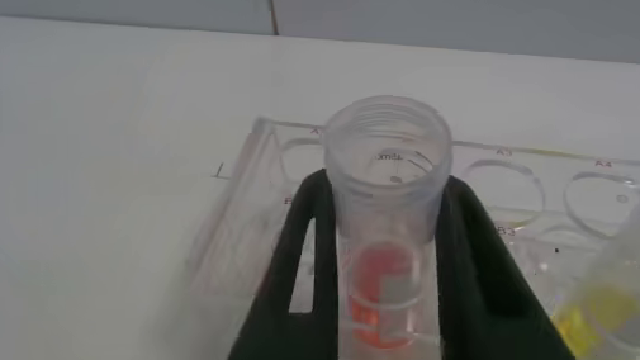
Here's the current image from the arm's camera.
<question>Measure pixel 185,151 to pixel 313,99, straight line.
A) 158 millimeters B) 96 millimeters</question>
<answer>B)</answer>
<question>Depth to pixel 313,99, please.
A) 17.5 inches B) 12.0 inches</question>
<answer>B)</answer>
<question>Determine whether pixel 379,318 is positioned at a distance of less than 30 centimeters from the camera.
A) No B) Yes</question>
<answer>B)</answer>
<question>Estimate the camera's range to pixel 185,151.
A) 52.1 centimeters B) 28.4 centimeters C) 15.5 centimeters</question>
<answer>B)</answer>
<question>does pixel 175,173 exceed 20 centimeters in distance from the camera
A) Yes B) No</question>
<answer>A)</answer>
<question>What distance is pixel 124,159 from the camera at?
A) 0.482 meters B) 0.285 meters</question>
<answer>B)</answer>
